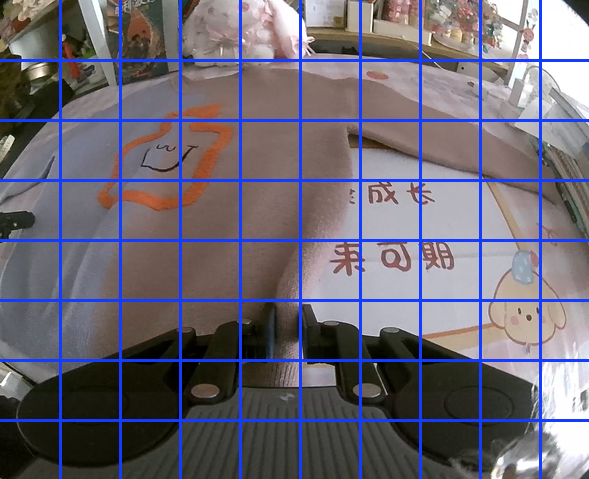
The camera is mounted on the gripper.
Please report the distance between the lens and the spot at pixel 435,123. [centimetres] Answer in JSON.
{"value_cm": 27.9}
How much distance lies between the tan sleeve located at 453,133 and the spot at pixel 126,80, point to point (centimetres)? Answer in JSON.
{"value_cm": 61.3}
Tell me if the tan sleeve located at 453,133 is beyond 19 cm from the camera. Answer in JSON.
{"value": true}
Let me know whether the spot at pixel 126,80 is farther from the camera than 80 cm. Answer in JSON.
{"value": false}
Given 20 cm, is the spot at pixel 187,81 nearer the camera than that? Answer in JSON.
{"value": false}
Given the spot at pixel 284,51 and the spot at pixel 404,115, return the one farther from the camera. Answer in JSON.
{"value": "spot at pixel 284,51"}
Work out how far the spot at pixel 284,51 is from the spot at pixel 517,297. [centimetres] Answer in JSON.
{"value_cm": 47.2}
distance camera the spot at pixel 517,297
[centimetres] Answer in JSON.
{"value_cm": 16.0}
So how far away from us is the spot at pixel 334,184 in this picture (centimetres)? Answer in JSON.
{"value_cm": 21.4}
